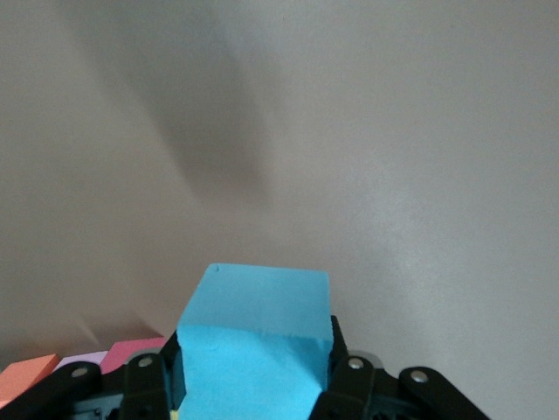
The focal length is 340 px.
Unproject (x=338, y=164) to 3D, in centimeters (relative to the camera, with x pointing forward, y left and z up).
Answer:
(29.1, -4.8, 4.3)

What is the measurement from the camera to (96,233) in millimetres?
329

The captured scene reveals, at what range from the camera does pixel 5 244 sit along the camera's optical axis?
0.339m

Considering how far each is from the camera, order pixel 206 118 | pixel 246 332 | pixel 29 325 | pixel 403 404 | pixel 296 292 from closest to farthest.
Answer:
pixel 403 404
pixel 246 332
pixel 296 292
pixel 206 118
pixel 29 325

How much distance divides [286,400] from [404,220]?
217 millimetres

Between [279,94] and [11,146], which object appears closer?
[279,94]

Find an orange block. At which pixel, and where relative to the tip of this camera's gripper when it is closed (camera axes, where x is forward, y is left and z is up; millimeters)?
[26, 380], offset (195, 263, -115)

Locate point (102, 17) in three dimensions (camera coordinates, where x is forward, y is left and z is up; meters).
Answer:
(0.260, 0.139, 0.152)

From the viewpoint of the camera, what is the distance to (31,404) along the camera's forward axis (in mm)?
91

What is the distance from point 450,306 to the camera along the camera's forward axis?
33.5cm

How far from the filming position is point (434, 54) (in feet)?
0.842

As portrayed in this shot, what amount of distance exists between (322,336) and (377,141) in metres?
0.200

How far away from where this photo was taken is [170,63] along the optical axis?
270 millimetres

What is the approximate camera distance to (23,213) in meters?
0.326

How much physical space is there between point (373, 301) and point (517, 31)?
25.3 cm

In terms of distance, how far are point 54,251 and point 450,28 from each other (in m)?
0.406

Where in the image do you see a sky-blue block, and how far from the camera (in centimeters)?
(258,306), 14.0 centimeters

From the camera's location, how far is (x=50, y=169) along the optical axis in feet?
1.009

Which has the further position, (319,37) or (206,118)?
(206,118)
